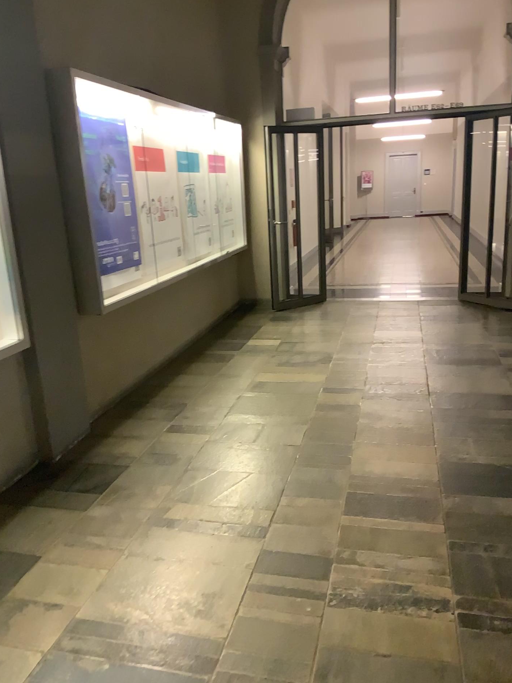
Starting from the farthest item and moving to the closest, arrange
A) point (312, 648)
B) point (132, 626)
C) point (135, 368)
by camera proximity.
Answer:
point (135, 368)
point (132, 626)
point (312, 648)

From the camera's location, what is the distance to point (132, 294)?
416 cm

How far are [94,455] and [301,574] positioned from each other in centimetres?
165

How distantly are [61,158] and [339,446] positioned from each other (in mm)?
2326

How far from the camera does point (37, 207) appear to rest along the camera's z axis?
311cm

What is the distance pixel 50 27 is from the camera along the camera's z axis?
335 centimetres

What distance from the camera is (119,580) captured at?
2.31m

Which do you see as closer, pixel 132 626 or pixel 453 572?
pixel 132 626

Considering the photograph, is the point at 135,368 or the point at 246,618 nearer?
the point at 246,618

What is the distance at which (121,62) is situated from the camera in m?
4.23

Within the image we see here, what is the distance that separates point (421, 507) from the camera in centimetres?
271

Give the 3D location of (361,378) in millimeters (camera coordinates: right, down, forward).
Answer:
(817, 290, 4492)

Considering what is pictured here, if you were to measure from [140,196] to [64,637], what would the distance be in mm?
3302

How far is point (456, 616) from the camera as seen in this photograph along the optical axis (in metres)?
2.04

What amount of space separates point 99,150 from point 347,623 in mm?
3217

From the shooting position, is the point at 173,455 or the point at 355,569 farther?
the point at 173,455

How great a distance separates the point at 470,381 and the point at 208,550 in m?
2.64

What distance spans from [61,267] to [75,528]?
1.49m

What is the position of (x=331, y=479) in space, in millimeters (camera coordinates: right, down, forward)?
(388, 712, 2994)

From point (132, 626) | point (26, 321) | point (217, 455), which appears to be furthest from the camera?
point (217, 455)

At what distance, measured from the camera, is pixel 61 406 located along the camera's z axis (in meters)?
3.39

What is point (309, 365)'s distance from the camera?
4.87 m

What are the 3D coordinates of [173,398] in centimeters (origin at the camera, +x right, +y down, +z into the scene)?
(-62, 42, 432)
